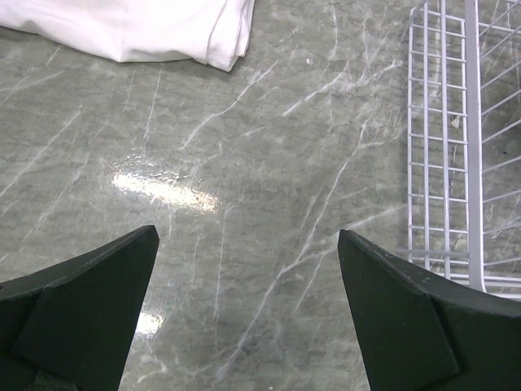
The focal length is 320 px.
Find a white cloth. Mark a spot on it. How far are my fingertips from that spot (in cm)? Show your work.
Where the fingertips would meet: pixel (246, 235), depth ≈ 14.9 cm
White cloth: pixel (120, 30), depth ≈ 27.9 cm
Ahead = object depth - fingertip depth = 27.9 - 14.9 = 13.0 cm
Right of the fingertips ≈ -11.8 cm
Down from the fingertips ≈ -16.6 cm
Straight-line distance = √(ahead² + right² + down²) = √(13.0² + (-11.8)² + (-16.6)²) = 24.2 cm
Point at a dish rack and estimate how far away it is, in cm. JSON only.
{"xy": [460, 183], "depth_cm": 33.9}
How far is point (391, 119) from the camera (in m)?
0.334
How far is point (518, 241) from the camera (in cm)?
34.2
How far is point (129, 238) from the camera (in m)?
0.124
